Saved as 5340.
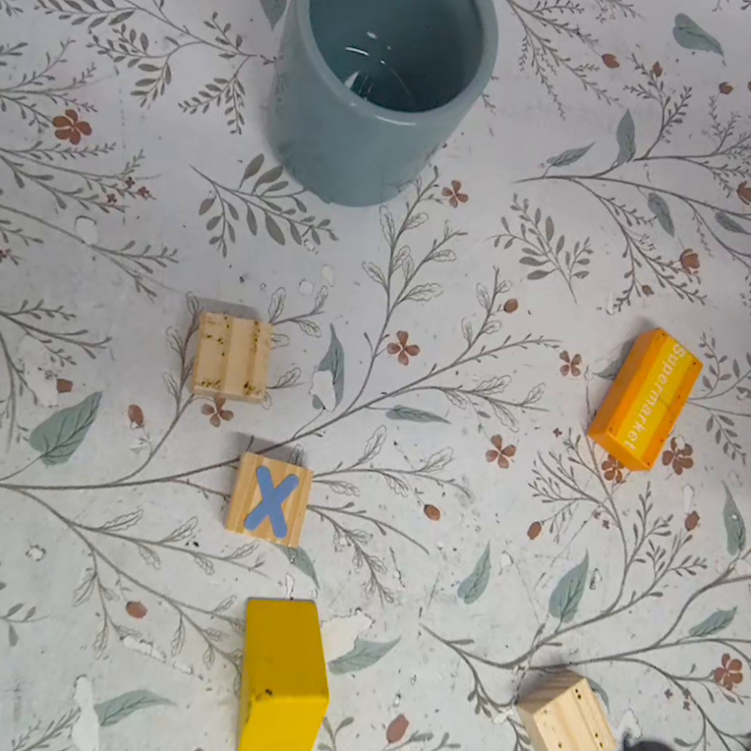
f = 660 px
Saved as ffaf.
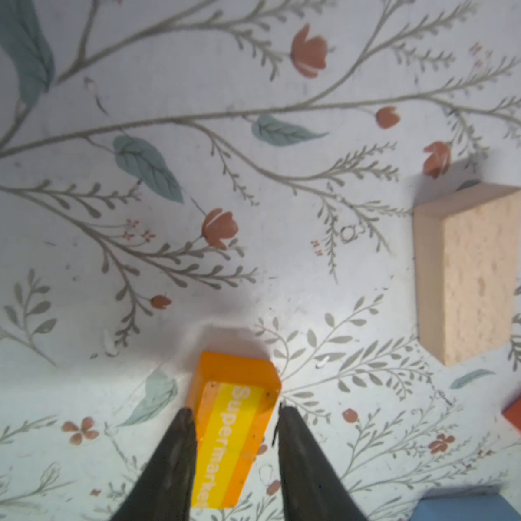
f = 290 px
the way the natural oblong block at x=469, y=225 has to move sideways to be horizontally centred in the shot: left.
